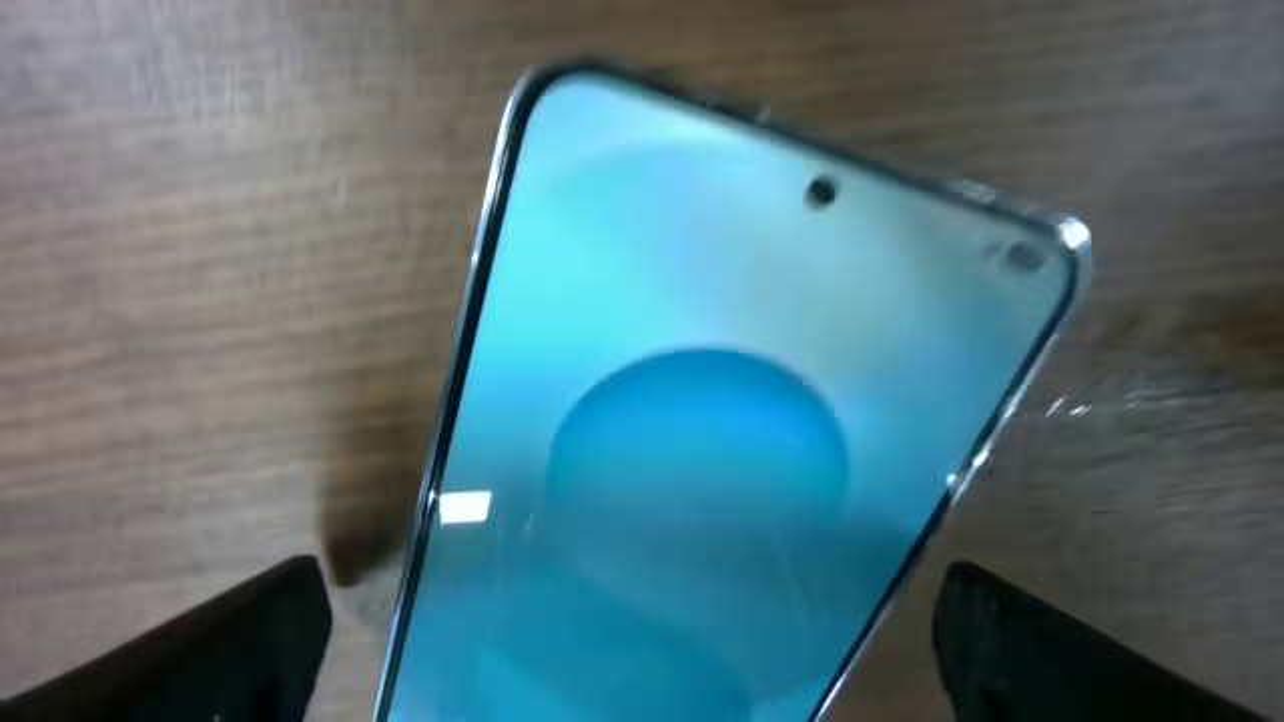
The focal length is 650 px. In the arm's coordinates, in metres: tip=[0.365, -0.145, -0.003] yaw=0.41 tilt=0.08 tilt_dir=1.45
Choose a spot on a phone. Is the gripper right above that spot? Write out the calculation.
Phone: pixel (703, 462)
Going straight down, the gripper lands at: (636, 585)
Error right in the image ≈ 0.009 m
Error up in the image ≈ 0.022 m
Image right, in the arm's axes = (cos(yaw), sin(yaw)) = (cos(0.41), sin(0.41)) = (0.917, 0.399)
Image up, in the arm's axes = (-sin(yaw), cos(yaw)) = (-0.399, 0.917)
Move = error right * image right + error up * image up = 0.009 * (0.917, 0.399) + 0.022 * (-0.399, 0.917) = (-0.001, 0.024) m
New position = tip + move = (0.365, -0.145) + (-0.001, 0.024) = (0.364, -0.121) m
Length of the move = sqrt((-0.001)^2 + 0.024^2) = 0.024 m
Lined up (within 0.02 m)? 0.024 >= 0.02, so no
